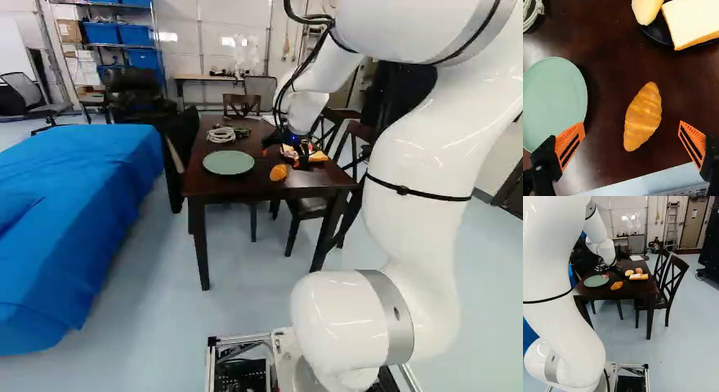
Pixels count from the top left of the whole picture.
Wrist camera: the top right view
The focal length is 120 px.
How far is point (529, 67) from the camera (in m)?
0.347
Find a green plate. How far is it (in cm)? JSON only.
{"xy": [550, 104], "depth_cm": 32.2}
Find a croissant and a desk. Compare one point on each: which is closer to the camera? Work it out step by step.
Croissant: at (643, 116), depth ~ 21.4 cm
Desk: at (615, 168), depth ~ 26.1 cm
Comparison: 21.4 < 26.1
Answer: croissant
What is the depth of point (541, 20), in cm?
38.4
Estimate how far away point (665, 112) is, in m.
0.249
